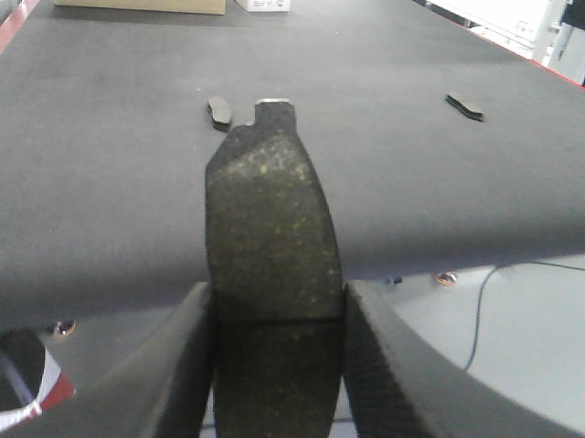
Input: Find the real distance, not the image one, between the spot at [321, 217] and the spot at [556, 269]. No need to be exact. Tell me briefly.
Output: The distance is about 2078 mm.
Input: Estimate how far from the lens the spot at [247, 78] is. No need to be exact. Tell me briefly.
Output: 930 mm, roughly.
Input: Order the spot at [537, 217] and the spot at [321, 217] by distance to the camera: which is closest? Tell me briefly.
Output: The spot at [321, 217], by the look of it.
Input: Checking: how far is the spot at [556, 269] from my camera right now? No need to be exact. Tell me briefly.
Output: Around 1849 mm.
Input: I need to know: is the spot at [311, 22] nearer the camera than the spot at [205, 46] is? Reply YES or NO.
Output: NO
